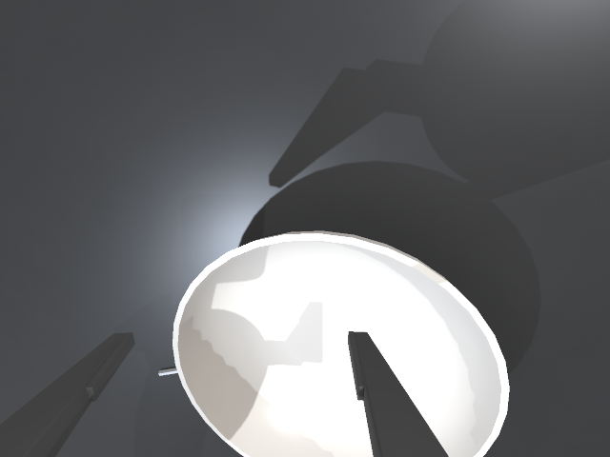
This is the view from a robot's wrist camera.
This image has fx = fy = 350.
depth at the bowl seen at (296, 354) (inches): 8.3
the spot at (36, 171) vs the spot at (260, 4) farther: spot at (36, 171)
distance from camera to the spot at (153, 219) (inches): 7.9
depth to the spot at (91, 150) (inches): 7.6
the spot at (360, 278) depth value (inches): 7.1
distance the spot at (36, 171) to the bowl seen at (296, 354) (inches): 7.5
